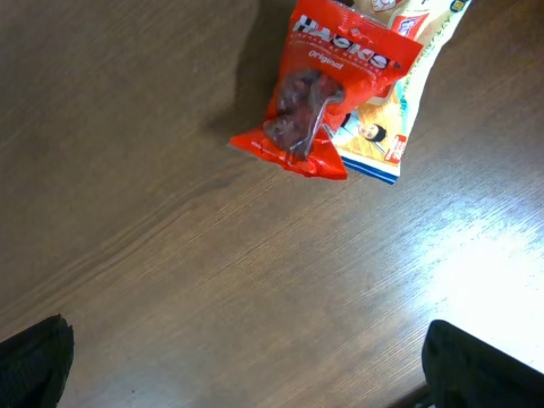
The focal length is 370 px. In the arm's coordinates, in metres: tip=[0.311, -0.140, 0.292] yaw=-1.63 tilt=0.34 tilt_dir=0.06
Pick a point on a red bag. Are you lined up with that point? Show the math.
Red bag: pixel (346, 57)
Going straight down, the gripper lands at: (259, 210)
Gap right in the picture ~ 0.072 m
Gap up in the picture ~ 0.138 m
Picture right, in the arm's axes = (cos(yaw), sin(yaw)) = (cos(-1.63), sin(-1.63)) = (-0.059, -0.998)
Picture up, in the arm's axes = (-sin(yaw), cos(yaw)) = (0.998, -0.059)
Move = gap right * picture right + gap up * picture up = 0.072 * (-0.059, -0.998) + 0.138 * (0.998, -0.059) = (0.133, -0.080) m
Goal = tip + move = (0.311, -0.140) + (0.133, -0.080) = (0.444, -0.220) m
Length of the move = sqrt(0.133**2 + (-0.080)**2) = 0.155 m
Lined up (within 0.02 m)? 0.155 >= 0.02, so no
